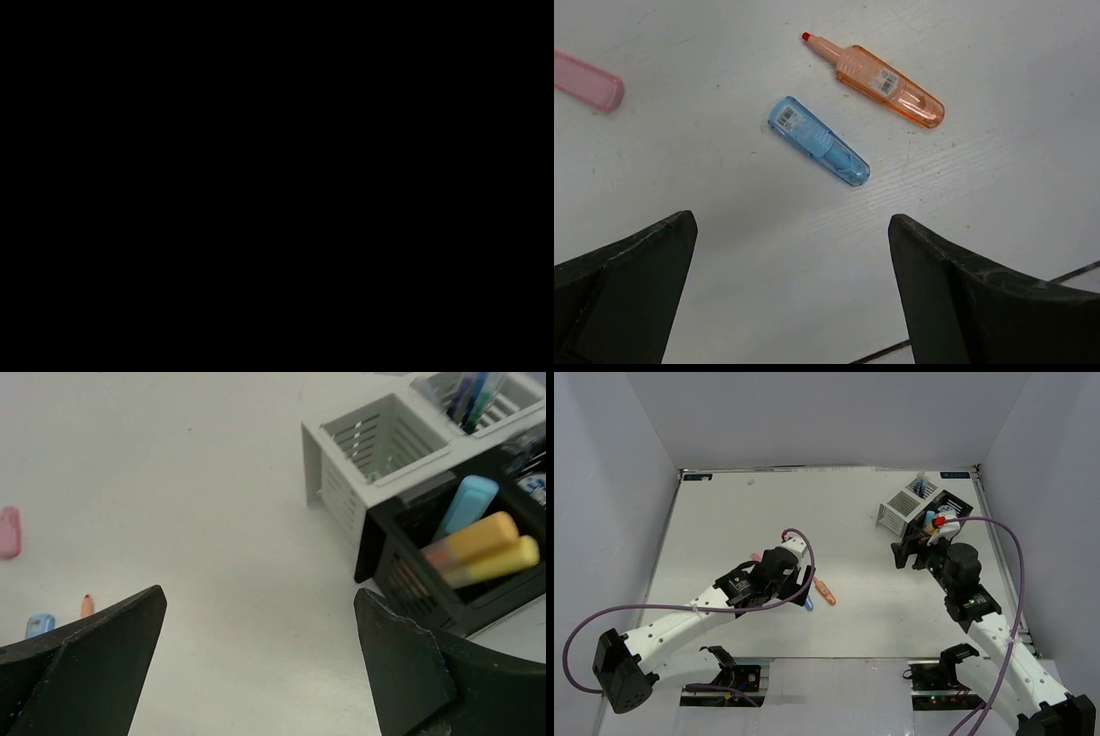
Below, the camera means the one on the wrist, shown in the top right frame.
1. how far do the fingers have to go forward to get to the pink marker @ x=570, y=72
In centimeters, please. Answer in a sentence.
Projected onto the approach axis, the distance from the fingertips to the pink marker @ x=570, y=72 comes to 13.4 centimeters.
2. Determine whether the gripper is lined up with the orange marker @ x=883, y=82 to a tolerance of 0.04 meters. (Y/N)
N
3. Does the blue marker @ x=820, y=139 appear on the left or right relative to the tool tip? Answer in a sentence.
Relative to the gripper, the blue marker @ x=820, y=139 is on the right.
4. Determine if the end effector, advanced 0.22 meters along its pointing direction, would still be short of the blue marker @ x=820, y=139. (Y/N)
N
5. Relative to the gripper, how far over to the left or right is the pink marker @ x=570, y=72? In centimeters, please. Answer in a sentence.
The side-to-side move that centers the gripper on the pink marker @ x=570, y=72 is 16.0 centimeters left.
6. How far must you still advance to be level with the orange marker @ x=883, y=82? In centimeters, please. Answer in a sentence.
Counting only the direction the gripper points, the orange marker @ x=883, y=82 is ahead of the jaw tips by 13.0 centimeters.
